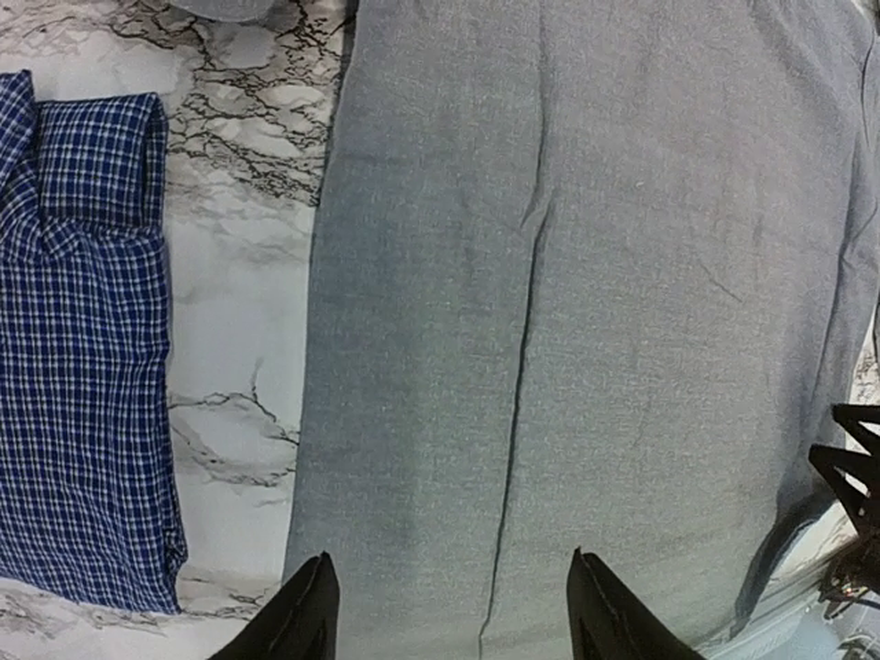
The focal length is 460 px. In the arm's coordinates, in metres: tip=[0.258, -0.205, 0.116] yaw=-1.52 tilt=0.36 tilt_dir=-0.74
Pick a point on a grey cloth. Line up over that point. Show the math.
Grey cloth: pixel (594, 285)
Where the gripper would land: (387, 419)
Offset right in the picture ≈ 0.098 m
Offset up in the picture ≈ 0.056 m
Picture right, in the arm's axes = (cos(yaw), sin(yaw)) = (cos(-1.52), sin(-1.52)) = (0.051, -0.999)
Picture up, in the arm's axes = (-sin(yaw), cos(yaw)) = (0.999, 0.051)
Move = offset right × picture right + offset up × picture up = 0.098 × (0.051, -0.999) + 0.056 × (0.999, 0.051) = (0.061, -0.095) m
Target = tip + move = (0.258, -0.205) + (0.061, -0.095) = (0.319, -0.300) m
Length of the move = √(0.061² + (-0.095)²) = 0.113 m
Lined up before moving (within 0.02 m)? 0.113 ≥ 0.02, so no
